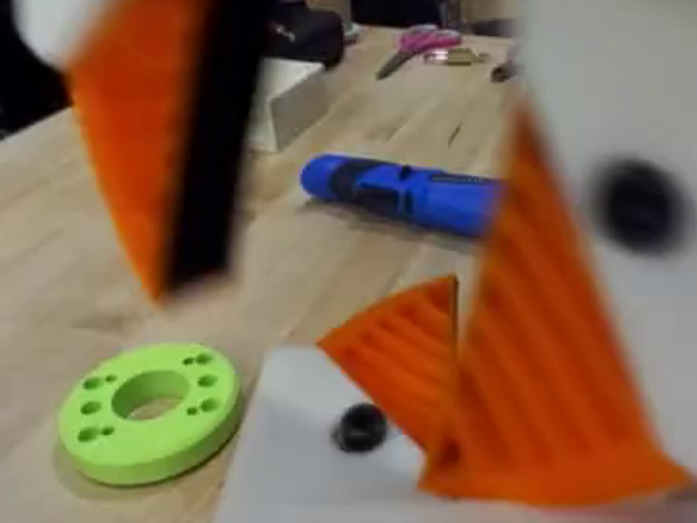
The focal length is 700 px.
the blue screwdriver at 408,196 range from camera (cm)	52.2
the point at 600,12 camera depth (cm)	7.1
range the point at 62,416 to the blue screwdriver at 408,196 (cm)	27.0
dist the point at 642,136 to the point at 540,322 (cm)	3.4
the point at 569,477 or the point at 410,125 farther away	point at 410,125
